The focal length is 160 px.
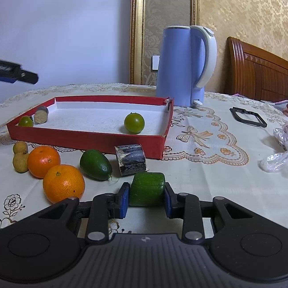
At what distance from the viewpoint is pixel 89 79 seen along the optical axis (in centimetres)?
100.7

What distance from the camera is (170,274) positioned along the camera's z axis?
0.123 ft

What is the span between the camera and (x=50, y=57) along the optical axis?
901mm

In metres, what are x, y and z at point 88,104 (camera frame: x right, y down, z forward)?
(-0.141, -0.100, 0.400)

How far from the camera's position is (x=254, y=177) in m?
0.187

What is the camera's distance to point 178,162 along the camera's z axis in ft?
0.719

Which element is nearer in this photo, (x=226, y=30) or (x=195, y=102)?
(x=195, y=102)

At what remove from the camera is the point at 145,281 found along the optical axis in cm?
3.5

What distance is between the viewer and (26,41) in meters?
0.805

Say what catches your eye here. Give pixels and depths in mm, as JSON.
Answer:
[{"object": "dark bark-covered cylinder", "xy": [131, 159], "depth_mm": 179}, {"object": "cream embroidered cloth", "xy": [213, 177], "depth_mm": 190}, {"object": "dark cane stub", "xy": [41, 114], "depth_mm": 315}, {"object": "smaller green fruit", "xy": [26, 121], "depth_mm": 276}, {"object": "red tray", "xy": [85, 138], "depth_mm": 223}, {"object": "green round fruit", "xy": [134, 123], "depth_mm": 270}]

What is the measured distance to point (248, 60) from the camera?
851mm

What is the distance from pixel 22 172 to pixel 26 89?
3.804ft

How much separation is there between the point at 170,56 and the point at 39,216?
44.7cm

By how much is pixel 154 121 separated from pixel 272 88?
45.95 inches

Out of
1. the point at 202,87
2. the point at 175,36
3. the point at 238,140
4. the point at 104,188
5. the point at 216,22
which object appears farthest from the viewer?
the point at 216,22

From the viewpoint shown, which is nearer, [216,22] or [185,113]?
[185,113]

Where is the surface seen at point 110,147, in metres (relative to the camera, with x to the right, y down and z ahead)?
(-0.045, 0.005, 0.225)

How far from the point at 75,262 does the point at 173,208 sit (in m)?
0.066
